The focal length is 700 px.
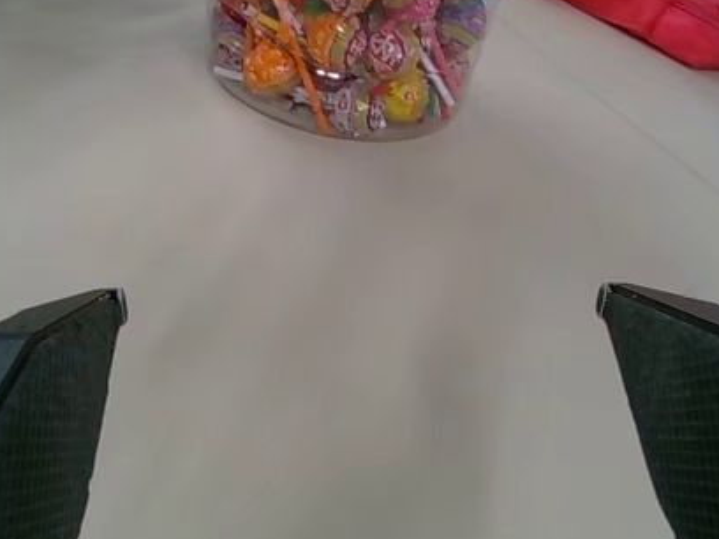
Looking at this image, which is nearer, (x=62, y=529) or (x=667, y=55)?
(x=62, y=529)

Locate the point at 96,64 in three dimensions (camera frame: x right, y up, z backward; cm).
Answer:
(-11.9, 9.3, -31.0)

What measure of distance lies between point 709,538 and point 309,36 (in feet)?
0.82

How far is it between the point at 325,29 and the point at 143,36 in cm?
11.0

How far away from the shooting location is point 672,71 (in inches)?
20.02

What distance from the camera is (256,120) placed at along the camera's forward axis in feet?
1.03

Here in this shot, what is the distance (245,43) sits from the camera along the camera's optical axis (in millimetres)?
294

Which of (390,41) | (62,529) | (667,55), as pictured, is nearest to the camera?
(62,529)

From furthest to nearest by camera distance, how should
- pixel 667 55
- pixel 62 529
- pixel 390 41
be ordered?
pixel 667 55, pixel 390 41, pixel 62 529

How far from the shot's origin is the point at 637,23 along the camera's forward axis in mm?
526

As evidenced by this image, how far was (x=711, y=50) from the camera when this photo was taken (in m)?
0.51

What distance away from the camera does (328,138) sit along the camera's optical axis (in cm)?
32.0

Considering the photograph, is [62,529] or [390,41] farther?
[390,41]

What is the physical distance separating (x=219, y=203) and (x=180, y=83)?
8.8cm

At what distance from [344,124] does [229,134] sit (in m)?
0.05

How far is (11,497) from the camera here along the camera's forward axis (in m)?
0.07

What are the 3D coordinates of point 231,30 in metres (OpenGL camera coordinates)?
(-0.055, 0.102, -0.296)

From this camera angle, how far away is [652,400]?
0.09 m

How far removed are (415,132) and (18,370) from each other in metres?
0.28

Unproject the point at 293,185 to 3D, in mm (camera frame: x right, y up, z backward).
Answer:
(-27, 34, -285)

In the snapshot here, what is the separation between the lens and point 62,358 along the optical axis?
77 mm

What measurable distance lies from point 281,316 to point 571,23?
0.42 metres
